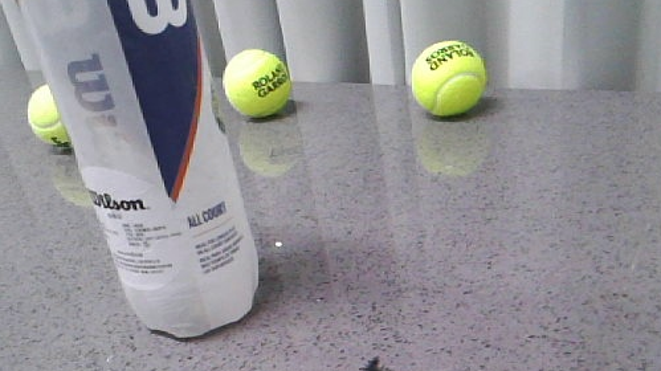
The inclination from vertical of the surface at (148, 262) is 3°.
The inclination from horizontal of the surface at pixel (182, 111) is 85°.
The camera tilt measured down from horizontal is 24°.
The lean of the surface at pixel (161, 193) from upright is 4°.
